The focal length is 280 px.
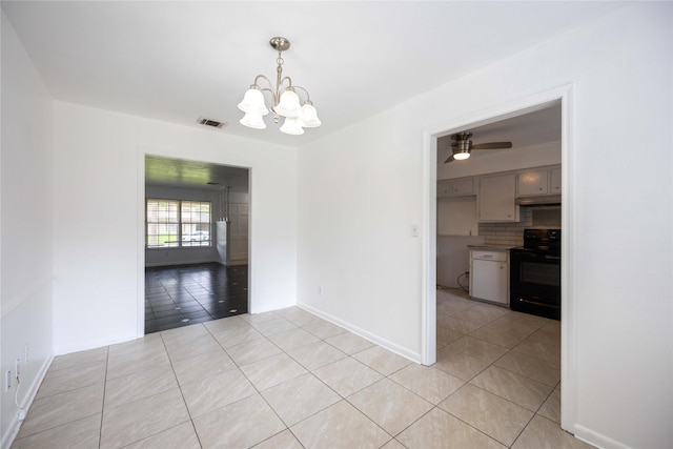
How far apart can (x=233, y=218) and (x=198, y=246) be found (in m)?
1.95

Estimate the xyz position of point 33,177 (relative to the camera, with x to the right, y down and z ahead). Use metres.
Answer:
(-2.34, -0.37, 2.13)

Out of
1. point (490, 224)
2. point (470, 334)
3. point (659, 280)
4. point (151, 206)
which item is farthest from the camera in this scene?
point (151, 206)

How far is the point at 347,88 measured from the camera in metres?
2.47

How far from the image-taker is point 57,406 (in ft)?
6.38

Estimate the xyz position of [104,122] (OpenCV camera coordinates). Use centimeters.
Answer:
(-248, -109, 295)

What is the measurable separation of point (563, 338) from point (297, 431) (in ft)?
5.78

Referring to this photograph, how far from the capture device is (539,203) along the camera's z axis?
4.24 m

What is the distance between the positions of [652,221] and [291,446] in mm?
2319

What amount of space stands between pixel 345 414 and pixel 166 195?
29.4ft

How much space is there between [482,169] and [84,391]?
5.70 metres

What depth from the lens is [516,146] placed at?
14.1ft

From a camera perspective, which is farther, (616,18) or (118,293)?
(118,293)

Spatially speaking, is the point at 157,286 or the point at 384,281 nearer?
the point at 384,281

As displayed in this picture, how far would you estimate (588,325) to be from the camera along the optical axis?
1.65 metres

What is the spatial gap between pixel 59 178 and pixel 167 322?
6.72ft

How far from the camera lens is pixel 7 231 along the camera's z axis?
1.66 meters

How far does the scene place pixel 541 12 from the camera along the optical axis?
1565 millimetres

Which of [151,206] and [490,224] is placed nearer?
[490,224]

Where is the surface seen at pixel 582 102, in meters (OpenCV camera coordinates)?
(1.49, -0.74, 1.68)

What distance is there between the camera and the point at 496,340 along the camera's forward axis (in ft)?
10.2

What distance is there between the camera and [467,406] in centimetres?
195

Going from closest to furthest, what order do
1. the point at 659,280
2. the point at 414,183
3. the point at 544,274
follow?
the point at 659,280 < the point at 414,183 < the point at 544,274
